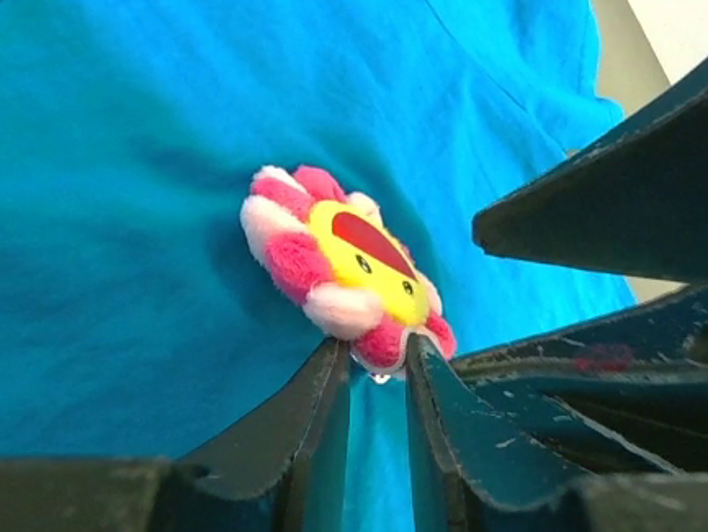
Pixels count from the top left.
> What is the true 3D distance from the spot at (247, 308) to the spot at (484, 25)? Report lengths in cm. Leave out the unit.
18.0
> Estimate the true distance between the spot at (388, 326) and the spot at (71, 285). Report lengths in cm. Leave out the unit.
6.7
> Less than 7 cm from the camera: is that where the spot at (247, 308) is?
No
> Is it more than 20 cm from the camera to the spot at (699, 51)?
Yes
> Distance to the spot at (71, 285) exceeds distance to the spot at (520, 470) by how much? Report lengths in cm. Leave out the unit.
5.4
